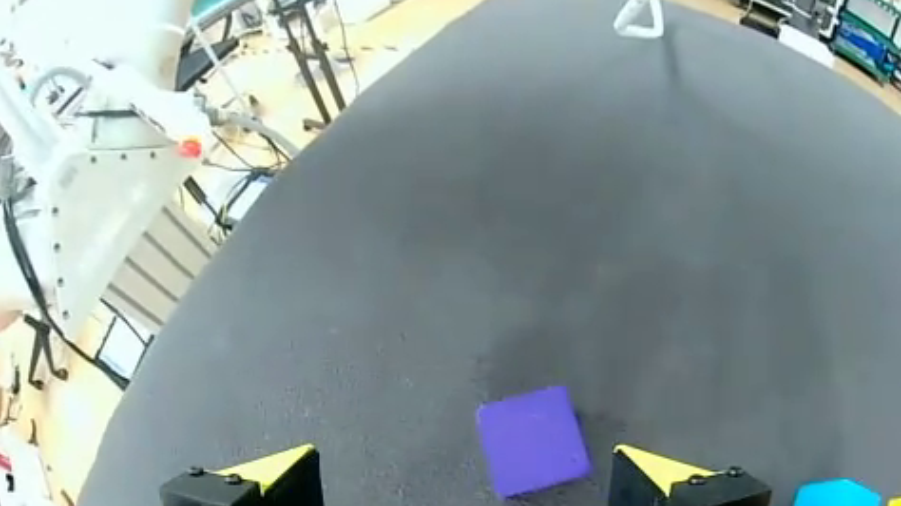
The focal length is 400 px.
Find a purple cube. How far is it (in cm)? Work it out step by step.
Position in the image: (533, 440)
Endpoints: (485, 453), (579, 429)
Apparent size = √((579 - 485)² + (453 - 429)²) = 97 px
Actual size ≈ 3.0 cm
Distance = focal length · actual size / apparent size = 400 · 3.0 / 97 = 12.4 cm
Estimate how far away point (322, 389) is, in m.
0.17
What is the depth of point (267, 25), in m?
2.28
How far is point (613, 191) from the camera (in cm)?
19.8
